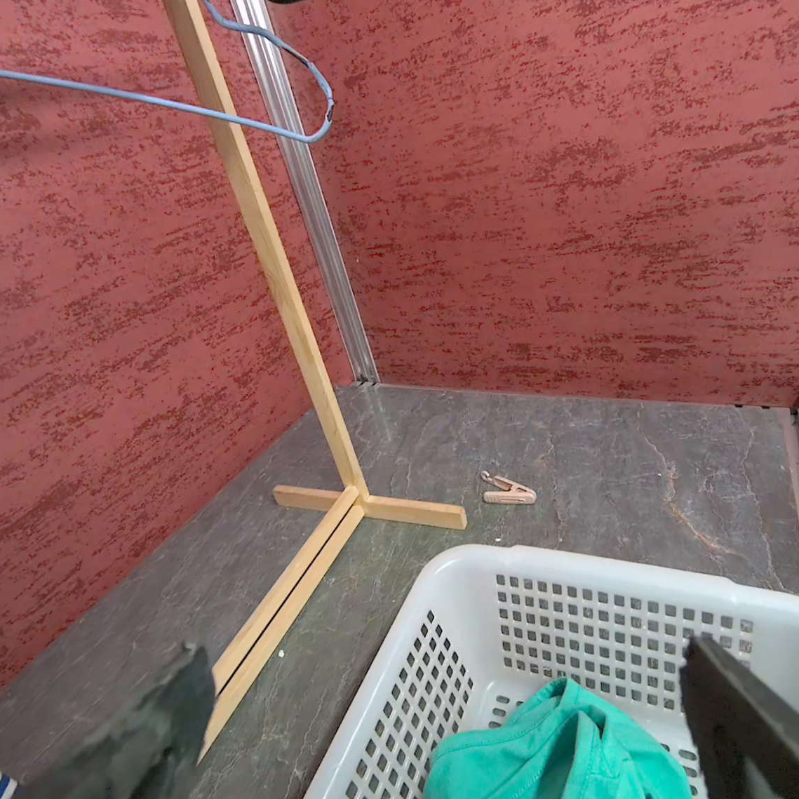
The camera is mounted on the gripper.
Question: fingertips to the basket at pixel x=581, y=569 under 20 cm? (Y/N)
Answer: N.

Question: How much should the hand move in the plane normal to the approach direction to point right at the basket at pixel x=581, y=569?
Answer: Right by 9.1 cm and down by 15.6 cm.

